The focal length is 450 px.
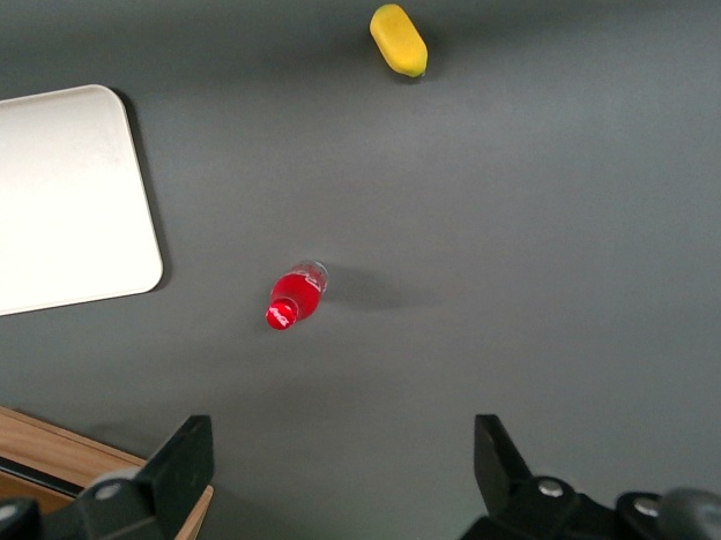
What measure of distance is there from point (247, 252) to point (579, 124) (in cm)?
46.5

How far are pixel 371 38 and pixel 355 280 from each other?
31.1 cm

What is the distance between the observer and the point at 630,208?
58.2cm

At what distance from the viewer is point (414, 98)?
1.858ft

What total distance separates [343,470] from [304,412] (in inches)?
4.18

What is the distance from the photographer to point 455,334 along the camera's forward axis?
61.3 cm

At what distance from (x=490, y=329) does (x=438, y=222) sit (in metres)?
0.17

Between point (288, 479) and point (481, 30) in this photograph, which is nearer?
point (481, 30)

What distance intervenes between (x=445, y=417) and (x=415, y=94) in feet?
1.46

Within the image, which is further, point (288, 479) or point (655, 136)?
point (288, 479)

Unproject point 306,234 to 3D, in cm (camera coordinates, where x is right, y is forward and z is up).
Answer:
(-7.2, 59.6, 4.7)

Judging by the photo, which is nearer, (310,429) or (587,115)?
(587,115)

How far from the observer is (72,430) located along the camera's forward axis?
65.0 centimetres

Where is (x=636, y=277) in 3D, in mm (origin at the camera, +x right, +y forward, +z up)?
(375, 596, -10)

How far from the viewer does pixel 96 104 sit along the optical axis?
0.57m

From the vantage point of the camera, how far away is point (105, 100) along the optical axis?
573 millimetres

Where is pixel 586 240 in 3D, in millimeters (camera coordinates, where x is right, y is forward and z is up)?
(303, 590, 39)

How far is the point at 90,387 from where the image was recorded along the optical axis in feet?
2.09

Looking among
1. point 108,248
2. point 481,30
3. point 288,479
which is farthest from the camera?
point 288,479

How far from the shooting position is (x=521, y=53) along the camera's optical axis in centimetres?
55.5

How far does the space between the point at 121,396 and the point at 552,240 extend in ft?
2.10

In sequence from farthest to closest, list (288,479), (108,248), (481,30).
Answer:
1. (288,479)
2. (108,248)
3. (481,30)

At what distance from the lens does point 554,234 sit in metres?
0.59
